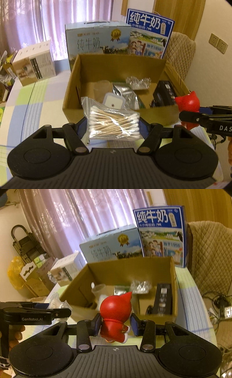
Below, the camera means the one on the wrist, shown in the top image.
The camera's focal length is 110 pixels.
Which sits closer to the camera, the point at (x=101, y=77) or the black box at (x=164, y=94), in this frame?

black box at (x=164, y=94)

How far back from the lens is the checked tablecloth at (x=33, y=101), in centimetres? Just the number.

32.7

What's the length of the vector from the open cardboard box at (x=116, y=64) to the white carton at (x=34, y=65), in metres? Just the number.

0.323

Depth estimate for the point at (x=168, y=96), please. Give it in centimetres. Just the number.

30.6

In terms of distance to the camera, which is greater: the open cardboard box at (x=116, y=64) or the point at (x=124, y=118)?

open cardboard box at (x=116, y=64)

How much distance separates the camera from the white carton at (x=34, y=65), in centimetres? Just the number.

33.9

